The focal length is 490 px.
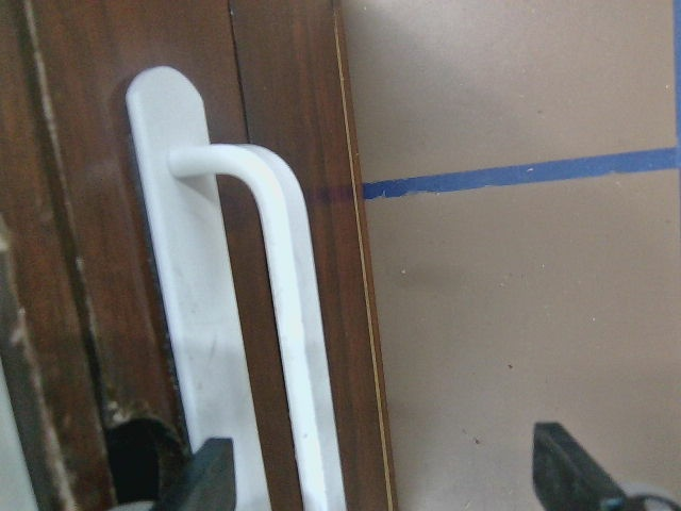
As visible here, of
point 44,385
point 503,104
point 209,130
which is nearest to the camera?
point 44,385

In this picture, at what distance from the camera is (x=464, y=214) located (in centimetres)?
26.5

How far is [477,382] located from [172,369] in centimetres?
19.8

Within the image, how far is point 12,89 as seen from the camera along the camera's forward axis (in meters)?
0.093

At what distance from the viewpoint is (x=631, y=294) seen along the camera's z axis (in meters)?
0.243

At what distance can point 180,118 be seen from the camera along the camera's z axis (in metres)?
0.129

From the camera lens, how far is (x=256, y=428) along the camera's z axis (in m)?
0.155

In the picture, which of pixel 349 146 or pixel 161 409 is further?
pixel 349 146

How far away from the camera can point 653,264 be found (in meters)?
0.237

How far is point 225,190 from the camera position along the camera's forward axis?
0.151 m

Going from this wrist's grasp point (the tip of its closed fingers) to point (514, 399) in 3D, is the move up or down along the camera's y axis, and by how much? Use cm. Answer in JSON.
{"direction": "down", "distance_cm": 2.1}

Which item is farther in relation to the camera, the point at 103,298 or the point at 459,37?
the point at 459,37

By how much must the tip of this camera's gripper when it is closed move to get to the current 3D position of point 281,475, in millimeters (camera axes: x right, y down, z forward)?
(-34, 20, 15)

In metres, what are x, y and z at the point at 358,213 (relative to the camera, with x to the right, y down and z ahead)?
(0.009, -0.024, 0.273)

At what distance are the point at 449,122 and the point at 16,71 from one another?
20.6 cm

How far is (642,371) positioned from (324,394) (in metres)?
0.196

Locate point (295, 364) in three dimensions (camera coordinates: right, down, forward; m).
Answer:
(-0.012, 0.027, 0.126)

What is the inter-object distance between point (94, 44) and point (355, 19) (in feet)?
0.605

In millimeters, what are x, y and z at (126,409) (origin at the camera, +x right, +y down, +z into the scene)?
(-50, 35, 115)

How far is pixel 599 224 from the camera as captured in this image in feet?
0.795

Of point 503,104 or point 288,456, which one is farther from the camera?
point 503,104

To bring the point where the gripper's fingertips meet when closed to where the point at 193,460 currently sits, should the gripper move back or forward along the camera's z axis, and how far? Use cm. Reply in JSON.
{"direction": "back", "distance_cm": 3.4}

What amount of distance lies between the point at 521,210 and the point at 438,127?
61 mm

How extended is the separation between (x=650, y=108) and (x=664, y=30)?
3.3cm

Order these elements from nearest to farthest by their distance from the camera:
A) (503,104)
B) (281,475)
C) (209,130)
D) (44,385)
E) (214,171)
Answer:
(44,385) < (214,171) < (209,130) < (281,475) < (503,104)

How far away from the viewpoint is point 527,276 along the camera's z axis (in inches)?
10.21

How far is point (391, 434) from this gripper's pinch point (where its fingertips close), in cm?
15.6
